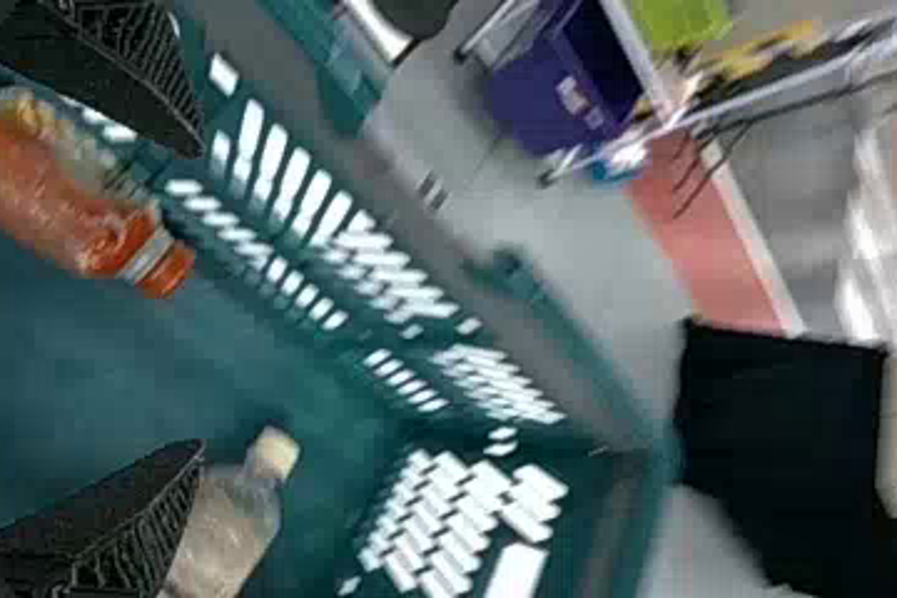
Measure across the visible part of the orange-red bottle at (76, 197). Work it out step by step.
Physical span ≈ 6.8 cm
Edges: (37, 250), (110, 153)
Span in pixels = √((110 − 37)² + (250 − 153)²) = 121 px
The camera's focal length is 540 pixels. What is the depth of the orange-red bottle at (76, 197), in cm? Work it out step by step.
Distance from the camera = focal length × physical span ÷ span in pixels = 540 × 6.8 ÷ 121 = 30.3 cm
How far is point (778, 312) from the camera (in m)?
3.31
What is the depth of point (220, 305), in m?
0.40
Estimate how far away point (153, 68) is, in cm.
14.6
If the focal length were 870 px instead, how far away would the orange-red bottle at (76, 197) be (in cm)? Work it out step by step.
Distance from the camera = focal length × physical span ÷ span in pixels = 870 × 6.8 ÷ 121 = 48.9 cm
